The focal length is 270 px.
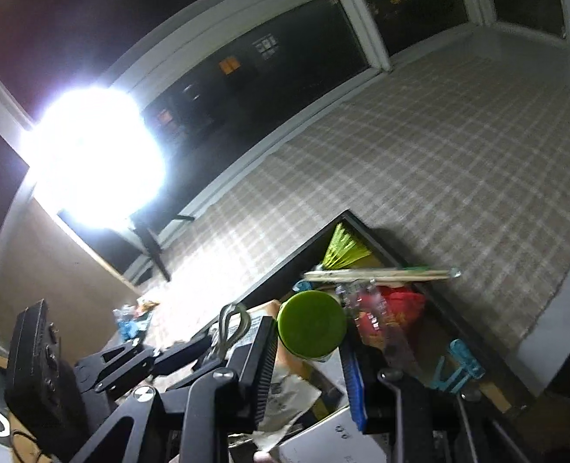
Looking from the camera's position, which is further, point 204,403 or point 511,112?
point 511,112

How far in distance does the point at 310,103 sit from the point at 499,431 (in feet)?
2.675

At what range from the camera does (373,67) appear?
0.718 meters

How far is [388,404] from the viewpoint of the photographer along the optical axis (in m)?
0.062

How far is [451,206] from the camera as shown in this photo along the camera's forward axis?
1.147 feet

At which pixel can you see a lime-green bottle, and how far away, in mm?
(311,326), 98 mm

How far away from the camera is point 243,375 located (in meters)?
0.076

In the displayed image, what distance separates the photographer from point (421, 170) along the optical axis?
1.369 feet

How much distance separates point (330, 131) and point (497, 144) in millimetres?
388

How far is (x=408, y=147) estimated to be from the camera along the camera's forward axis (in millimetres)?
464

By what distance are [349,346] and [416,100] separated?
0.652 metres

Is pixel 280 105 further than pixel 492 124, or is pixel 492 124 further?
pixel 280 105

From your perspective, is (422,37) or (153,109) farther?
(422,37)

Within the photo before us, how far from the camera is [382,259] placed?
32.1 centimetres

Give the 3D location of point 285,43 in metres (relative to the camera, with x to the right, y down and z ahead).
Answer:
(-0.011, -0.515, 0.602)

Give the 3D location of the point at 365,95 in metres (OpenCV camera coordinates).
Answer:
(0.216, -0.387, 0.664)

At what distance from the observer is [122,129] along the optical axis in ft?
1.345
